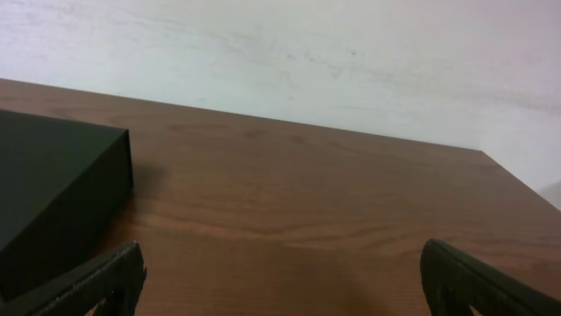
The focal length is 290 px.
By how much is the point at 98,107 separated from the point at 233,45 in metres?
0.277

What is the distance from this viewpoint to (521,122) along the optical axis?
2.148 feet

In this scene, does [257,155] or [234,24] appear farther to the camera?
[234,24]

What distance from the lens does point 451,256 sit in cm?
8.1

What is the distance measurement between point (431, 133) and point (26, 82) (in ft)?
2.831

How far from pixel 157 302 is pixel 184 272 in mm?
36

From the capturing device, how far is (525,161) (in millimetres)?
706

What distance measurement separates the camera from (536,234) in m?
0.436

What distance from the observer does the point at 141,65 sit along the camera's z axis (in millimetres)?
578

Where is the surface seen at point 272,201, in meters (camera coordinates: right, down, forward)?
(-0.011, 0.058, 0.391)

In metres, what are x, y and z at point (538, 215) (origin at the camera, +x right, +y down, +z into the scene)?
(0.435, 0.097, 0.486)

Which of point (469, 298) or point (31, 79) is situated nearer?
point (469, 298)

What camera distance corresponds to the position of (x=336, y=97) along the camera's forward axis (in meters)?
0.619

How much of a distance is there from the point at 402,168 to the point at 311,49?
29.0 centimetres

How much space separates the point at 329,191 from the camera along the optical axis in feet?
1.425

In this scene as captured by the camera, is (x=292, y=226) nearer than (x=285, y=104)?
Yes

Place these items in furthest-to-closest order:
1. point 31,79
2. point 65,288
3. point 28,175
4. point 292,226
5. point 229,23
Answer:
point 31,79
point 229,23
point 292,226
point 28,175
point 65,288

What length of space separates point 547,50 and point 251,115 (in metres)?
0.615

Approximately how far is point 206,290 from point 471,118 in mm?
667

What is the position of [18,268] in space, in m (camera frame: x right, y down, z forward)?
(-0.174, 0.073, 0.188)

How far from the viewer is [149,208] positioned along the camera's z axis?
1.108 ft

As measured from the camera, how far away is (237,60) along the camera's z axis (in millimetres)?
577

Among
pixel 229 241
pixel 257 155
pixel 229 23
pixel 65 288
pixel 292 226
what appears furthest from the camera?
pixel 229 23
